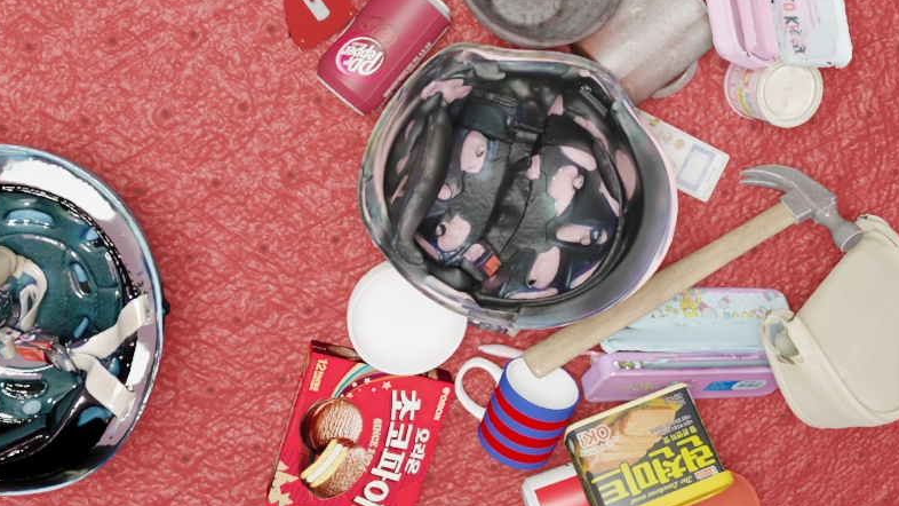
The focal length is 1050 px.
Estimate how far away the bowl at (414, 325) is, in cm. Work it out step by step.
Endpoints: (353, 289), (449, 357)
True size ≈ 10.7 cm
Size in pixels = √((449 − 353)² + (357 − 289)²) = 118 px
Distance = focal length × true size ÷ size in pixels = 1050 × 10.7 ÷ 118 = 95.2 cm
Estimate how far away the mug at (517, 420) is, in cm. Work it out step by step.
Endpoints: (455, 394), (579, 394)
True size ≈ 11.6 cm
Size in pixels = 579 − 455 = 124 px
Distance = focal length × true size ÷ size in pixels = 1050 × 11.6 ÷ 124 = 98.2 cm
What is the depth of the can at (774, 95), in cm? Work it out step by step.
Endpoints: (723, 86), (822, 100)
True size ≈ 9.2 cm
Size in pixels = √((822 − 723)² + (100 − 86)²) = 100 px
Distance = focal length × true size ÷ size in pixels = 1050 × 9.2 ÷ 100 = 96.6 cm
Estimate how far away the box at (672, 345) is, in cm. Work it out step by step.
Endpoints: (582, 386), (775, 380)
True size ≈ 19.1 cm
Size in pixels = √((775 − 582)² + (386 − 380)²) = 193 px
Distance = focal length × true size ÷ size in pixels = 1050 × 19.1 ÷ 193 = 103.9 cm
